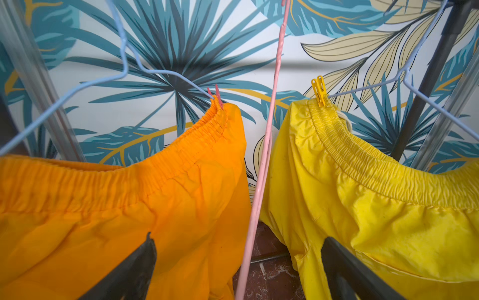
Operator: How far must I push the gripper forward so the fingertips line up with the yellow clothespin?
Robot: 11 inches
Operator: Moving forward 8 inches along where it's aimed, does the hand stay short of the yellow shorts near (401, 215)? (Y/N)
Robot: N
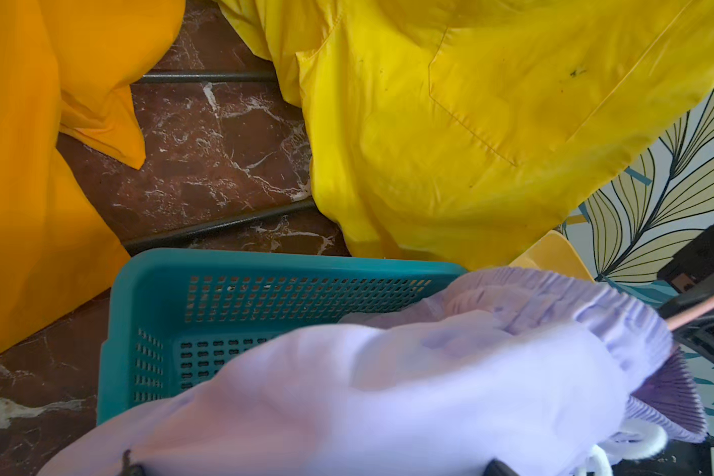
Operator: How far must I push the gripper forward so the fingertips line up with the basket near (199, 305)?
Robot: 8 inches
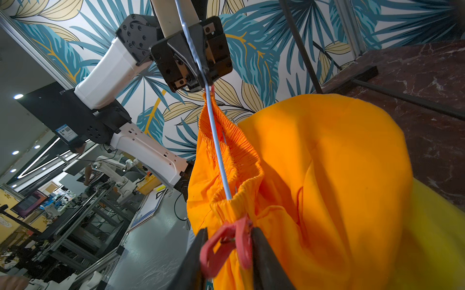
Operator: How far must I push the gripper forward so the fingertips line up with the orange cloth near (315, 157)?
Robot: 4 inches
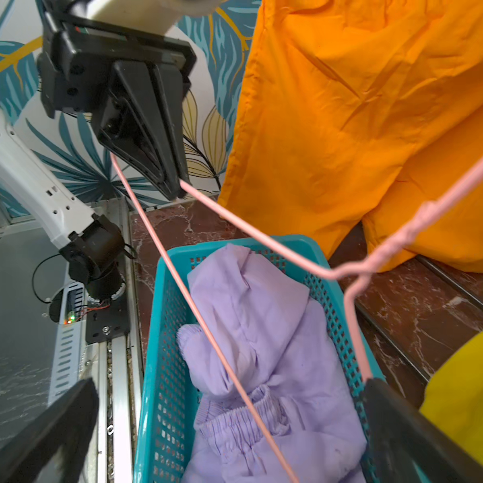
Operator: How far must I push the gripper forward so the fingertips line up with the teal basket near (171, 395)?
Robot: 6 inches
